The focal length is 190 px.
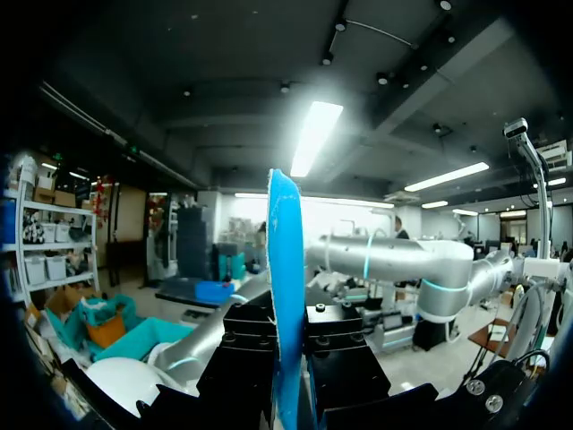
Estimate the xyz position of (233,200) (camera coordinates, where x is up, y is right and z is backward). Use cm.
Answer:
(54.9, -161.9, -506.7)

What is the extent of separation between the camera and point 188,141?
3.252 m

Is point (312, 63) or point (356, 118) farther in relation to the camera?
point (356, 118)

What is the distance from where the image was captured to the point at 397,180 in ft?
14.458

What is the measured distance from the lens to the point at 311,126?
6.178 ft

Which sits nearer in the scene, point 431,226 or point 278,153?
point 278,153

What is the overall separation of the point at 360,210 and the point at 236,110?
3941 mm

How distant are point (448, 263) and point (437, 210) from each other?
5.998 metres

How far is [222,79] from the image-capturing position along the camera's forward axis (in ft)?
5.628

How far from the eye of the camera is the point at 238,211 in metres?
5.047

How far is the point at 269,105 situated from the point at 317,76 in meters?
0.830

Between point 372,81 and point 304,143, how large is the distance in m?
1.196

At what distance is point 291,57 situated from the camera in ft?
4.671

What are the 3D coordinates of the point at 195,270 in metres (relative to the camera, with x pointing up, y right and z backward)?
(-0.511, -0.964, -1.681)

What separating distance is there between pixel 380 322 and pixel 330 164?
3.284 m

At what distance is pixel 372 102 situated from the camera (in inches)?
77.16

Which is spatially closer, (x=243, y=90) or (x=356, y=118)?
(x=243, y=90)

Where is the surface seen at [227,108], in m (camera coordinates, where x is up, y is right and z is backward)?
(1.552, -0.891, -2.210)

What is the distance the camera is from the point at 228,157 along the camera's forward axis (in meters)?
4.012

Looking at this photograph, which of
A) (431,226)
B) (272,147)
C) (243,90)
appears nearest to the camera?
(243,90)

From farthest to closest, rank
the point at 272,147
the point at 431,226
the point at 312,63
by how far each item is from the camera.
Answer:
the point at 431,226 → the point at 272,147 → the point at 312,63

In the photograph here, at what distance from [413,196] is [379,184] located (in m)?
1.054

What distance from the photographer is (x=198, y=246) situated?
5.592 feet
